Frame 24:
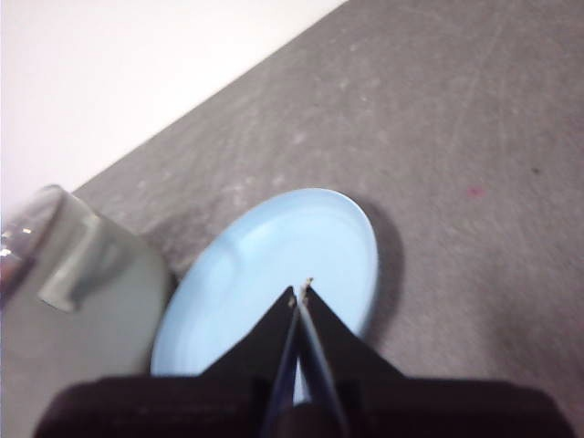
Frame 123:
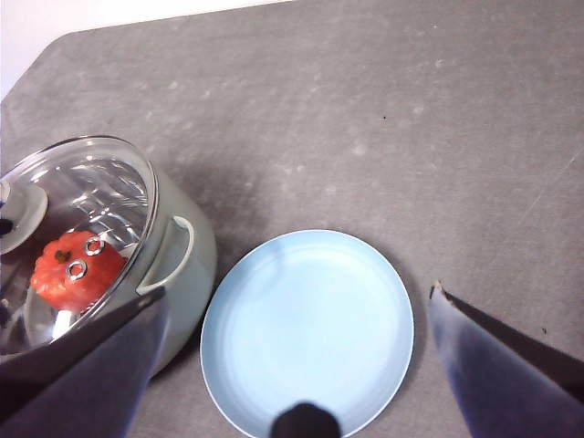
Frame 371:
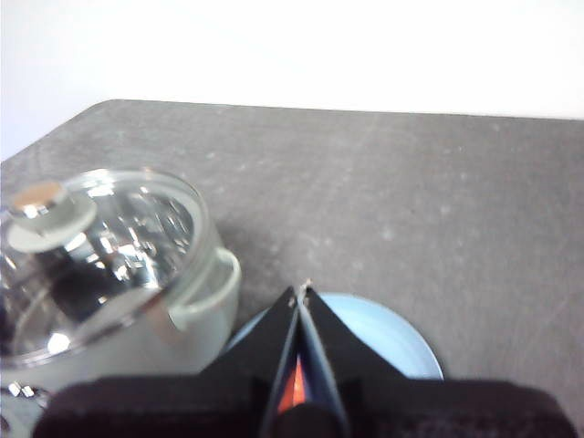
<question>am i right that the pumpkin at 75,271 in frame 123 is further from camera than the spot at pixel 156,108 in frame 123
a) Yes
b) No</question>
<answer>b</answer>
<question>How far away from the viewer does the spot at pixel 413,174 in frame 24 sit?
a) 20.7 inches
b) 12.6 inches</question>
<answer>b</answer>
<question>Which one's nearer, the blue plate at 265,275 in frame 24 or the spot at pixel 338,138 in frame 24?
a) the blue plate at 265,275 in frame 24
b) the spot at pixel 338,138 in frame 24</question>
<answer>a</answer>
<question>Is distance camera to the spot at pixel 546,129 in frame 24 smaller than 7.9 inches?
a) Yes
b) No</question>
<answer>b</answer>
